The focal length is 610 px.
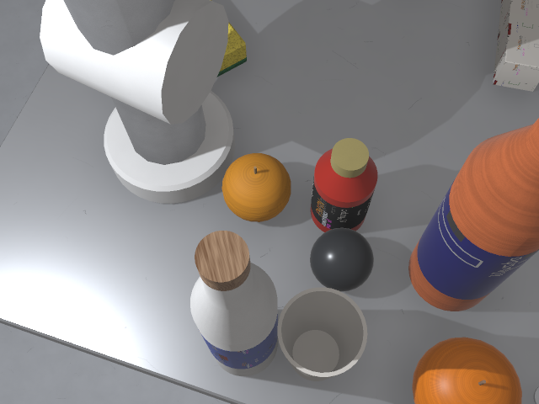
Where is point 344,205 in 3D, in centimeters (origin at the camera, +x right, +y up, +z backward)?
(6.4, -0.3, -51.7)

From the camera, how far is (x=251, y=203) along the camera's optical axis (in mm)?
543

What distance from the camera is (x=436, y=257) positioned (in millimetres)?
479

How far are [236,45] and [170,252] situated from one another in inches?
9.10

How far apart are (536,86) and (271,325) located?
1.349ft

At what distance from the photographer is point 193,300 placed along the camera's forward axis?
0.41m

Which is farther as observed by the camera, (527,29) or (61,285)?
(527,29)

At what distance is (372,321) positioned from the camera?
54.7cm

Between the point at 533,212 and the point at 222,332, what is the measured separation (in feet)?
0.68

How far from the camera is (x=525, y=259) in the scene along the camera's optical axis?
42.8cm

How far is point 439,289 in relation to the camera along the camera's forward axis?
1.685 ft

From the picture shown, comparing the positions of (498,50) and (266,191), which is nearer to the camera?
(266,191)

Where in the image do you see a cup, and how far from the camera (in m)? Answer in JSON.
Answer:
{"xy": [322, 333], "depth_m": 0.540}

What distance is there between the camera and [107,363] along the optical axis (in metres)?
1.42

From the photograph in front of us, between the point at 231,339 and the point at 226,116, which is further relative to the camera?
the point at 226,116

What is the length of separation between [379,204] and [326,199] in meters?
0.10

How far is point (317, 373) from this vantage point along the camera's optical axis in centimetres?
43.9

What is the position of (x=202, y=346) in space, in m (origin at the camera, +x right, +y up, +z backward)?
(-0.060, -0.129, -0.541)
